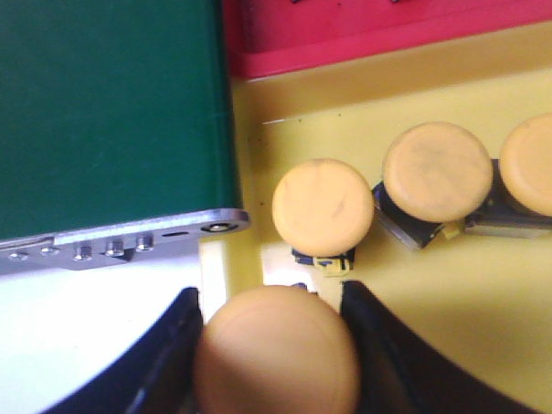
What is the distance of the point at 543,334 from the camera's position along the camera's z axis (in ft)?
0.712

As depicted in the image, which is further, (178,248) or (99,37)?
(178,248)

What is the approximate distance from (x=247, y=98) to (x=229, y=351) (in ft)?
0.579

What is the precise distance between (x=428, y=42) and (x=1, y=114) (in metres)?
0.210

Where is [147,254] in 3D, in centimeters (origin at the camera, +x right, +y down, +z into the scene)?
(-7.4, 2.7, 25.9)

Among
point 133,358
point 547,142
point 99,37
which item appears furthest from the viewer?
point 99,37

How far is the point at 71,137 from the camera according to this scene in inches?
7.92

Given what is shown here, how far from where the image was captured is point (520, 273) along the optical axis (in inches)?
8.84

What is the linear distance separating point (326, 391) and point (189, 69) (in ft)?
0.511

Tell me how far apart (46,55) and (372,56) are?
16.0 cm

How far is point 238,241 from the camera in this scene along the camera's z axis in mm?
232

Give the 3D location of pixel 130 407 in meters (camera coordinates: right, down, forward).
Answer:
(-0.021, 0.029, 0.066)

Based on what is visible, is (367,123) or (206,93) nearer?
(206,93)

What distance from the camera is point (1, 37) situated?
21.9cm

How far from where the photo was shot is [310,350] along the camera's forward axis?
0.092m

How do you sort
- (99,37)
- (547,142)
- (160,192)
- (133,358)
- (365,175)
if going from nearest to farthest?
(133,358) < (547,142) < (160,192) < (99,37) < (365,175)

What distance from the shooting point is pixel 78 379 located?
24.7cm

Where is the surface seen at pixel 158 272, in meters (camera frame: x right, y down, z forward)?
(-0.067, 0.037, 0.255)

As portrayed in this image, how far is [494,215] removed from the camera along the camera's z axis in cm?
19.7

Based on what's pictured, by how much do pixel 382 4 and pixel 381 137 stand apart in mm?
84

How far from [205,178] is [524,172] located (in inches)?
4.71

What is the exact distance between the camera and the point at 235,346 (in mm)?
93

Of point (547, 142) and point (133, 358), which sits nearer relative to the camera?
point (133, 358)
